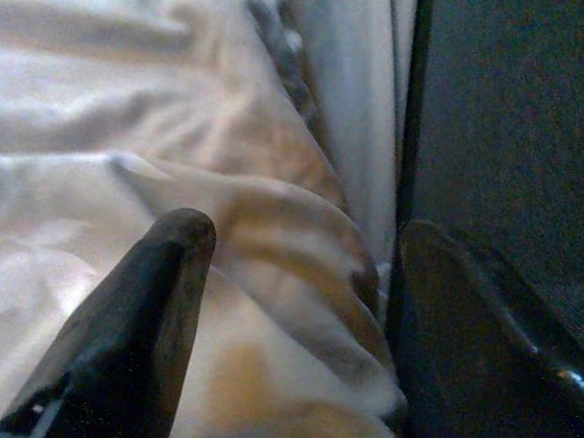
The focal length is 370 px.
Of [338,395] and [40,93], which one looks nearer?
[338,395]

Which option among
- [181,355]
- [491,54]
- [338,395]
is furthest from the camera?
[491,54]

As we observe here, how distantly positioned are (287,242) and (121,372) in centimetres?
10.4

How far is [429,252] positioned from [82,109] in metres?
0.152

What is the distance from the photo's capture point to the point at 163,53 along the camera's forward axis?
0.168 metres

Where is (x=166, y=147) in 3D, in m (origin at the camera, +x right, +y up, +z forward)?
(-0.053, 0.030, 0.154)

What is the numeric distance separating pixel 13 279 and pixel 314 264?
11.5 cm

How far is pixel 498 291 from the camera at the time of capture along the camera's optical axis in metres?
0.066

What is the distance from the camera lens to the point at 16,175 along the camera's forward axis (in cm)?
14.3

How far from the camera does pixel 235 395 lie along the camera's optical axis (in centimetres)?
11.8

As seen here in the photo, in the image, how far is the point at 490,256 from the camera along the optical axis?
75mm

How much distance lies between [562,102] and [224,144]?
0.447ft

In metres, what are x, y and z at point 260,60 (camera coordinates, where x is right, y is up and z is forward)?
(-0.015, 0.075, 0.173)

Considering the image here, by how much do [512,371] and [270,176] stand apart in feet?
0.387

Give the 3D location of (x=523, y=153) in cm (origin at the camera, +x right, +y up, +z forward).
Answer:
(10.0, 2.8, 15.7)

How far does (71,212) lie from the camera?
141 millimetres

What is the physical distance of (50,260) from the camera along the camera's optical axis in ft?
0.450

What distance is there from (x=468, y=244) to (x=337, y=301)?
0.290ft

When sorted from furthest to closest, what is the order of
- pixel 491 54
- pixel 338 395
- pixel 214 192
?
pixel 491 54 → pixel 214 192 → pixel 338 395

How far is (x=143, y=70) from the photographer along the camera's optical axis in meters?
0.166

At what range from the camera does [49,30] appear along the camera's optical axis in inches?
6.59

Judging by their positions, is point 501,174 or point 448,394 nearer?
point 448,394

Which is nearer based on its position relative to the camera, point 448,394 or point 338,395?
point 448,394
